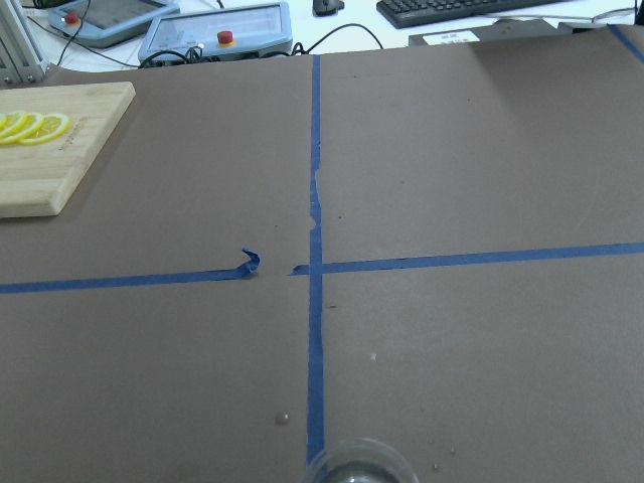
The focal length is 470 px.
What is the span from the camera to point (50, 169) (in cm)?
45.3

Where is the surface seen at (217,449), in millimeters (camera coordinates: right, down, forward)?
(-60, 119, 264)

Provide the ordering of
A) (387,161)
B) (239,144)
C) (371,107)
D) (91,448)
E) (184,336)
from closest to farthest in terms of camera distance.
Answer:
(91,448)
(184,336)
(387,161)
(239,144)
(371,107)

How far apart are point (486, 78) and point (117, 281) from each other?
0.467 m

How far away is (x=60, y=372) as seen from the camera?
307mm

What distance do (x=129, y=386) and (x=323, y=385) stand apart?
0.124 metres

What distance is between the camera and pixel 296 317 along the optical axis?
32.7 centimetres

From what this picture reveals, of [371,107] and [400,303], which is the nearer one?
[400,303]

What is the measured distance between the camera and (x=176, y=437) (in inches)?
10.68

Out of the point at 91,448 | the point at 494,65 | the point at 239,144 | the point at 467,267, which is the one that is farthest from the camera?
the point at 494,65

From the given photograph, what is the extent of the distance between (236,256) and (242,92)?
0.286 m

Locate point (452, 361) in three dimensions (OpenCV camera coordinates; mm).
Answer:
(82, 77, 294)

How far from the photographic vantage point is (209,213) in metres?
0.416

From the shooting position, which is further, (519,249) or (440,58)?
(440,58)

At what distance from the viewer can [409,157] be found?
457mm

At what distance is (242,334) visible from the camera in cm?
32.0

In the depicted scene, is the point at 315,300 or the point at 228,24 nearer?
the point at 315,300

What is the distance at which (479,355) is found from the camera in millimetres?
296

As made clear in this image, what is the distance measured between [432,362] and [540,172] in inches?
9.11

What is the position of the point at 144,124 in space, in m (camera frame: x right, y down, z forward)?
(-0.208, -0.135, 0.542)

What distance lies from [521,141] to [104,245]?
40.3 centimetres

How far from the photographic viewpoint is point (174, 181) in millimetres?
456

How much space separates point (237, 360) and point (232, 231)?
0.127 m
